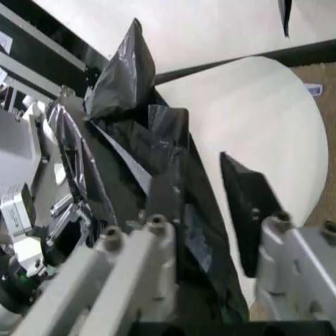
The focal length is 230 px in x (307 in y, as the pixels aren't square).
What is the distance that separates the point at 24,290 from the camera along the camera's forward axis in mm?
322

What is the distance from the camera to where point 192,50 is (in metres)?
0.659

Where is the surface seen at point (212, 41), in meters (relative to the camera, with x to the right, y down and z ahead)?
(0.118, -0.252, 0.596)

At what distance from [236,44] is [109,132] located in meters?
0.511

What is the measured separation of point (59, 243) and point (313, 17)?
1.778ft

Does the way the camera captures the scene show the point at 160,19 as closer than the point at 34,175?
Yes

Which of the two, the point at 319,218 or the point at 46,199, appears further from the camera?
the point at 46,199

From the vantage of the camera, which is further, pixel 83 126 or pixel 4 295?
pixel 4 295

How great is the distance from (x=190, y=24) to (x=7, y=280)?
1.743 feet

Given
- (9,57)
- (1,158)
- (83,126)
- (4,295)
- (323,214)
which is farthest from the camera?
(1,158)

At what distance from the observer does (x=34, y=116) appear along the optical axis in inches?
77.96

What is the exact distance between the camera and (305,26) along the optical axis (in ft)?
1.486

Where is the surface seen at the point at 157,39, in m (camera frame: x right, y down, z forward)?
(-0.029, -0.283, 0.666)

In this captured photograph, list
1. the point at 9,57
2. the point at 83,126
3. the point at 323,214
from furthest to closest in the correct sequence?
the point at 9,57, the point at 323,214, the point at 83,126

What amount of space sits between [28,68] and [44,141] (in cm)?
74.7

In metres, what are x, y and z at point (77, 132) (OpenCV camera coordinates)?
(-0.068, -0.021, 0.175)

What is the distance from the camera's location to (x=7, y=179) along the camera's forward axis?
1.561 m

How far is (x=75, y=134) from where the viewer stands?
7.01 inches

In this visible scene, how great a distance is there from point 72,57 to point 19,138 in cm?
79.4

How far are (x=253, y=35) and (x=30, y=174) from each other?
1641mm

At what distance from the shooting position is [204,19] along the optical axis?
53.1 centimetres

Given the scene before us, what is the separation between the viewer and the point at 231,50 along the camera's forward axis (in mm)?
607

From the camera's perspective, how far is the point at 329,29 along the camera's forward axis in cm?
44.1
